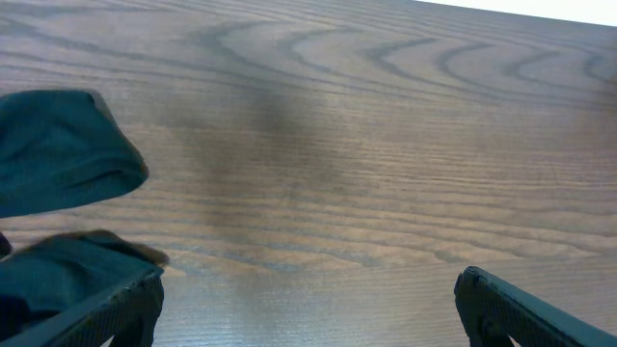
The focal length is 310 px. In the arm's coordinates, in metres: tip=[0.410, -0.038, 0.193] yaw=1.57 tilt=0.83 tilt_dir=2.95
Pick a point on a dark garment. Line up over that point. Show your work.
Dark garment: pixel (71, 164)
Spot straight below the gripper: (263, 287)
Error right in the picture ≈ -0.167 m
Error up in the picture ≈ 0.094 m
Picture right, in the arm's axes = (cos(yaw), sin(yaw)) = (cos(1.57), sin(1.57)) = (0.001, 1.000)
Picture up, in the arm's axes = (-sin(yaw), cos(yaw)) = (-1.000, 0.001)
Move = error right · picture right + error up · picture up = -0.167 · (0.001, 1.000) + 0.094 · (-1.000, 0.001) = (-0.094, -0.167) m
Goal = tip + move = (0.410, -0.038) + (-0.094, -0.167) = (0.316, -0.205) m
Distance to move = √((-0.094)² + (-0.167)²) = 0.192 m
Lined up before moving (within 0.02 m)? 0.192 ≥ 0.02, so no
